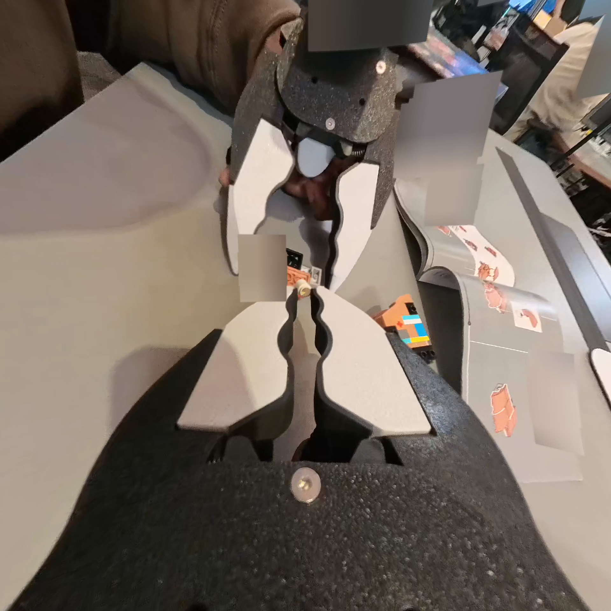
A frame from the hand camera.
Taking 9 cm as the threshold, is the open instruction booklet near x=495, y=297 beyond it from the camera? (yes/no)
yes
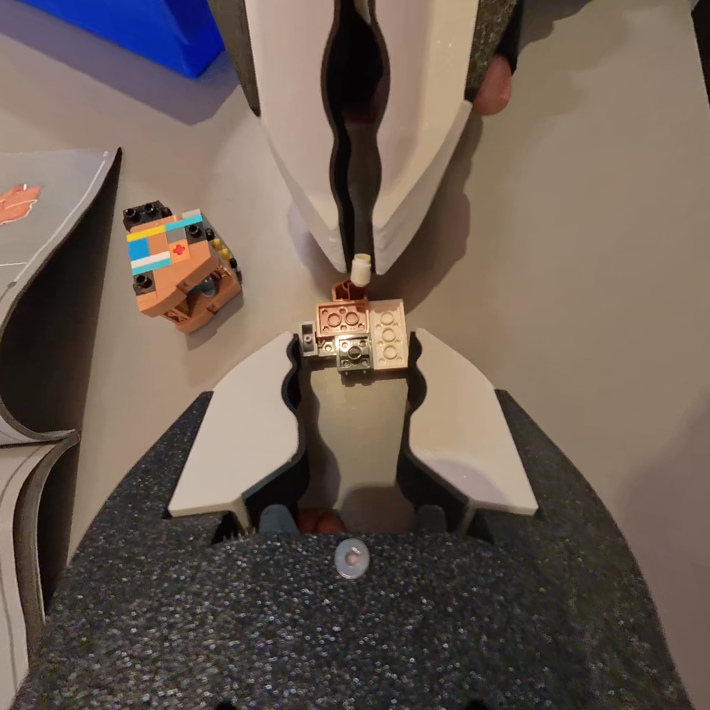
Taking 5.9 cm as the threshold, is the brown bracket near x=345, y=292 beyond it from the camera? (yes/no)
yes
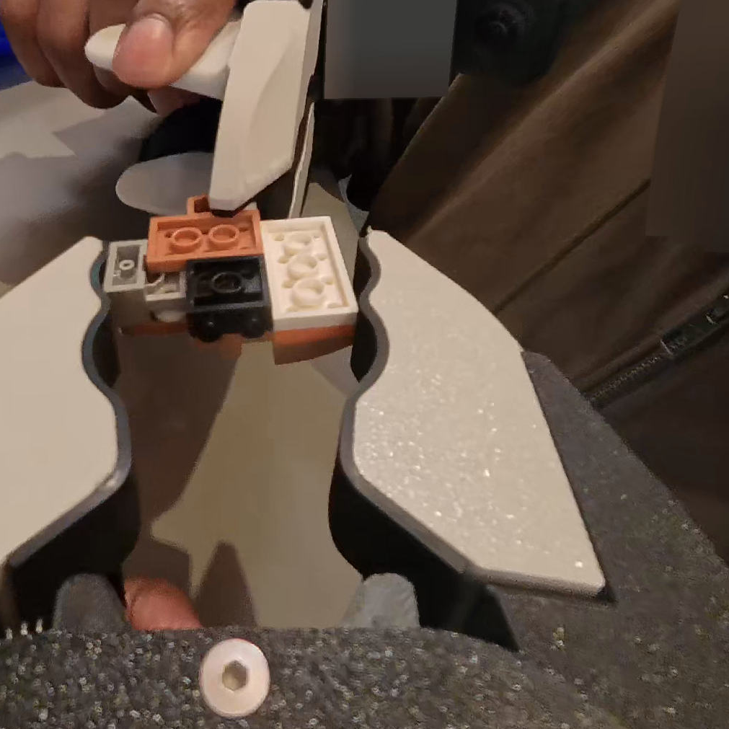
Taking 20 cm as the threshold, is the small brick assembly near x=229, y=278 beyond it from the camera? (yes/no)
no
